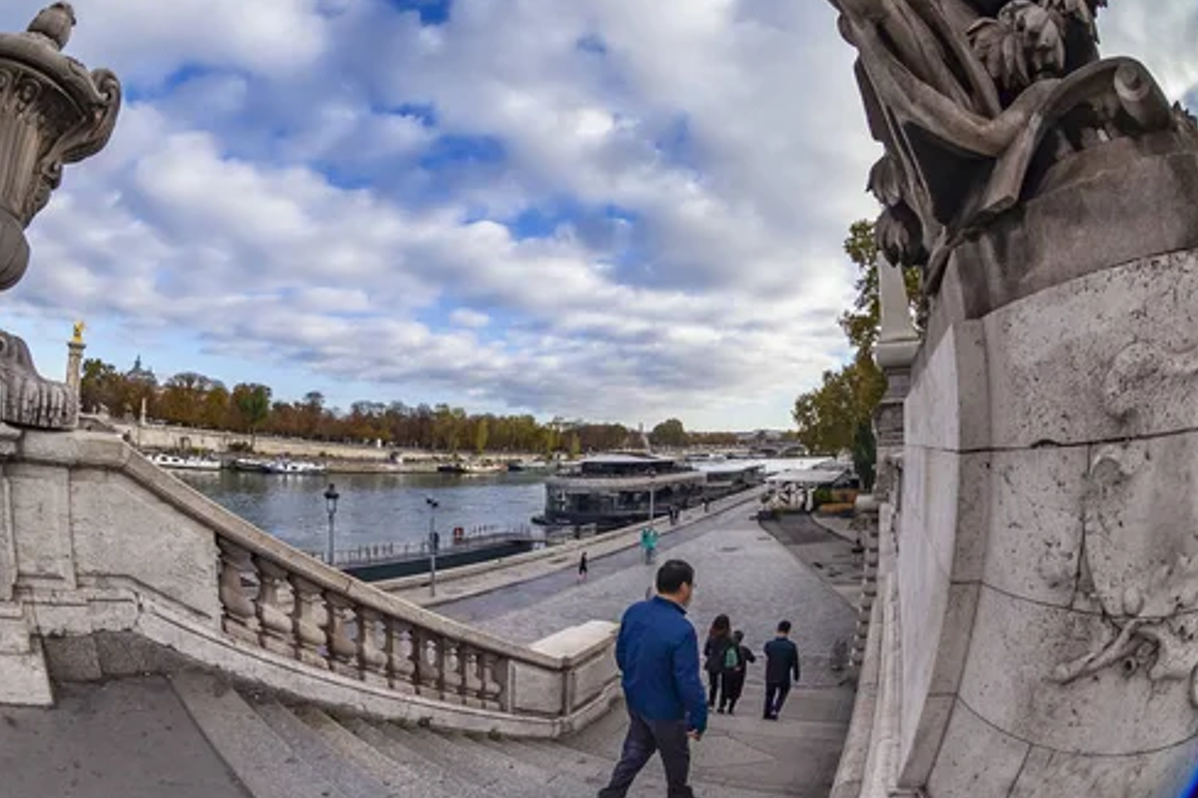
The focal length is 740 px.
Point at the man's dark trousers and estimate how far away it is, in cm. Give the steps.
Position in the image: (646, 747)
Endpoints: (605, 789), (686, 732)
Apparent size = √((686 - 605)² + (789 - 732)²) = 99 px
Real size ≈ 63.3 cm
Distance from the camera = focal length × real size / apparent size = 740 × 63.3 / 99 = 473.2 cm
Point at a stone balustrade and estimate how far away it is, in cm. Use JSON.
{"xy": [168, 592], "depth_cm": 452.8}
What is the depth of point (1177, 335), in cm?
307.1
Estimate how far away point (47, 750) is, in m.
3.49
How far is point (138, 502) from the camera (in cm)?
444.4
